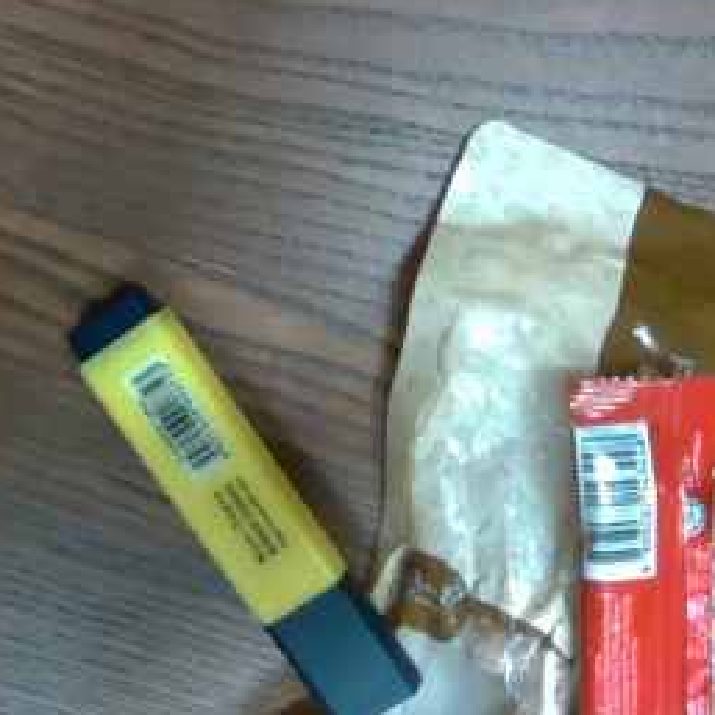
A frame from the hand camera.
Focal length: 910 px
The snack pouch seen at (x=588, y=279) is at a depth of 20 cm.
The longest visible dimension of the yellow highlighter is 12 cm.
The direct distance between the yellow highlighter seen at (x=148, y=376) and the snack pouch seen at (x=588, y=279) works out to 10 cm.
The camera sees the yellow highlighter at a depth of 20 cm.
